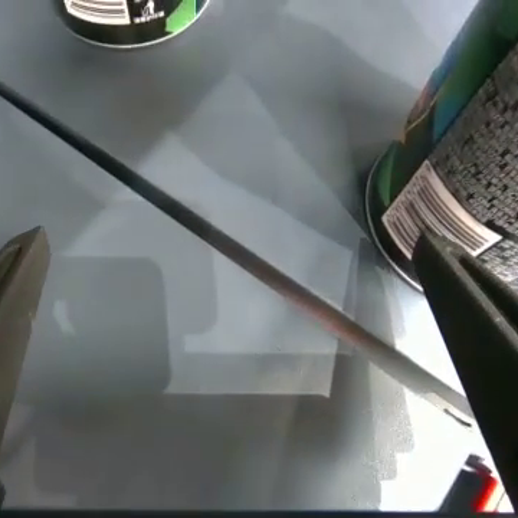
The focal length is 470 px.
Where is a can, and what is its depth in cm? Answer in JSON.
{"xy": [118, 23], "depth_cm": 17.2}
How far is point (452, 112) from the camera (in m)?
0.10
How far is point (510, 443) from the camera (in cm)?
8.8
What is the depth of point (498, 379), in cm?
9.1
